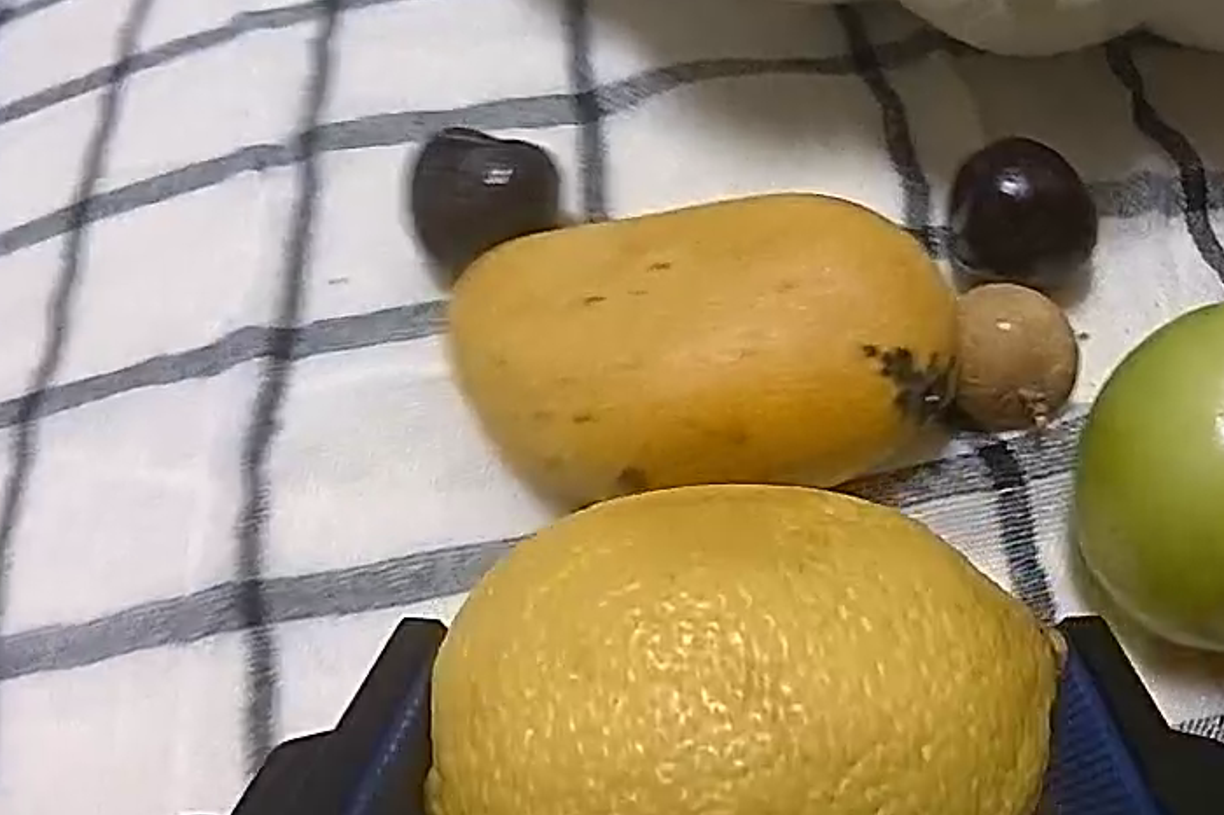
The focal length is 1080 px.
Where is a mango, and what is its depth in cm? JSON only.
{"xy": [745, 334], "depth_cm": 14.5}
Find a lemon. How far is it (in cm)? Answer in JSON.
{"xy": [737, 738], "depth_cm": 8.3}
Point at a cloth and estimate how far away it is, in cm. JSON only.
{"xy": [153, 453], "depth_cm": 17.7}
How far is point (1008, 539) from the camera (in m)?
0.161
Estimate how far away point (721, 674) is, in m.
0.086
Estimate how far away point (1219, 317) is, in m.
0.137
